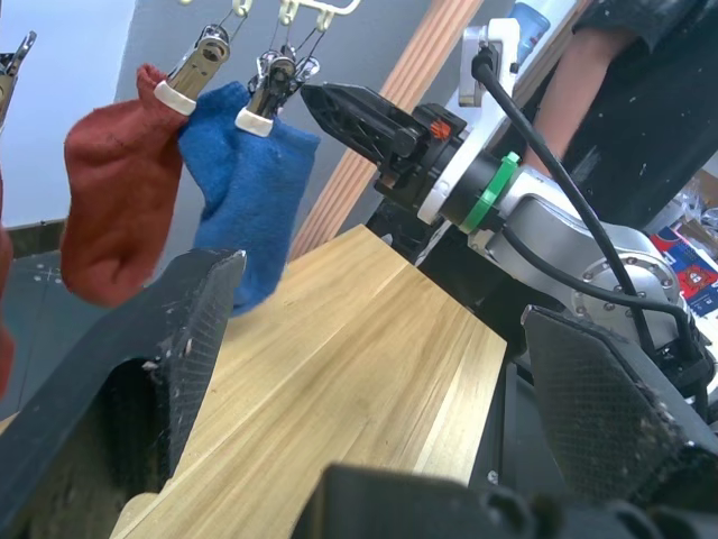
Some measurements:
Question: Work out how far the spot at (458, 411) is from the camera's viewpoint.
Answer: By my estimate, the spot at (458, 411) is 0.427 m from the camera.

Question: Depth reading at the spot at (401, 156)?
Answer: The z-distance from the camera to the spot at (401, 156) is 0.249 m.

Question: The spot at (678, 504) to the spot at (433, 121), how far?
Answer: As the crow flies, the spot at (678, 504) to the spot at (433, 121) is 0.224 m.

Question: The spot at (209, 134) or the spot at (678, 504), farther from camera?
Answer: From the camera's viewpoint, the farther of the spot at (209, 134) and the spot at (678, 504) is the spot at (209, 134).

